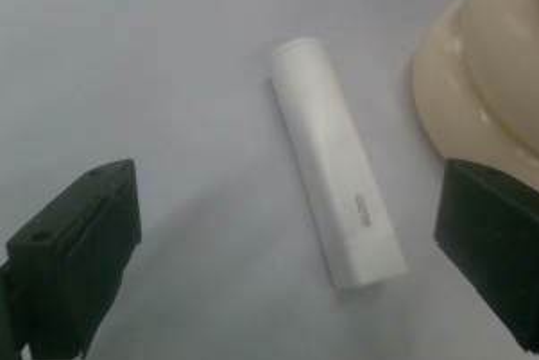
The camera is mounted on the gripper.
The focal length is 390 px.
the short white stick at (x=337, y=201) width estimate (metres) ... 0.023
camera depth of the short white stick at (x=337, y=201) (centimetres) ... 12.5
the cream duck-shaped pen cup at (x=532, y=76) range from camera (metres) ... 0.113
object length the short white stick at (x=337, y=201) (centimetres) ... 8.9
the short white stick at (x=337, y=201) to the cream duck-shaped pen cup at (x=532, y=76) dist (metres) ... 0.068
